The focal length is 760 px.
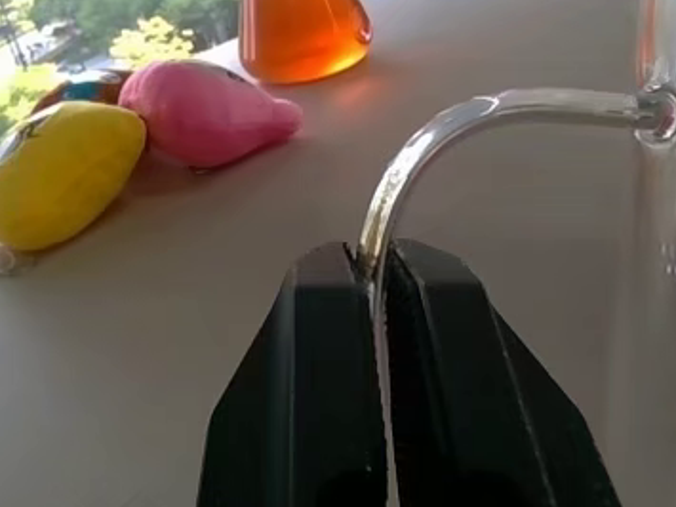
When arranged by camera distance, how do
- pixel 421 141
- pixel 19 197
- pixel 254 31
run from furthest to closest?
pixel 254 31
pixel 19 197
pixel 421 141

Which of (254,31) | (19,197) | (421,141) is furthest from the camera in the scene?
(254,31)

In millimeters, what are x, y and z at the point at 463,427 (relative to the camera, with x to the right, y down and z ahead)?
(11, 15, 66)

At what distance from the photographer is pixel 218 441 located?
0.069 meters

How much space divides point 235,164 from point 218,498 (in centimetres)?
39.6

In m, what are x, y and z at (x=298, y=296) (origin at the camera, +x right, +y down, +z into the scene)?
(-0.004, 0.004, 0.078)

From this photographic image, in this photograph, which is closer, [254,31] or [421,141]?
[421,141]

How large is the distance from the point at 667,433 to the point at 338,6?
43.5cm

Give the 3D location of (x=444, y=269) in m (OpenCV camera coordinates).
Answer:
(0.012, 0.002, 0.087)

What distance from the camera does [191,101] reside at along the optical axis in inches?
16.24

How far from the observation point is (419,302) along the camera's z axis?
80 millimetres

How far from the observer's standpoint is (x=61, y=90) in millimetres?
433

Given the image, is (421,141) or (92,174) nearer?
(421,141)

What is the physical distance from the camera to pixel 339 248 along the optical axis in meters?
0.094

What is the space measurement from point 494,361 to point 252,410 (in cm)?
2.3

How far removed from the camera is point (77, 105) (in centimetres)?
39.0

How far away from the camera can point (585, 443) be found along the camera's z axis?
0.068 meters

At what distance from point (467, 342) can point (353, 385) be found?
1.3 cm

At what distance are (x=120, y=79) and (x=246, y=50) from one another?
12.6 centimetres

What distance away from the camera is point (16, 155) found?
1.213 ft

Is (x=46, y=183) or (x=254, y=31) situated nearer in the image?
(x=46, y=183)

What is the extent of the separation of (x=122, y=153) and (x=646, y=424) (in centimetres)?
30.5

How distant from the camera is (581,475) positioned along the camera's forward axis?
0.215 feet
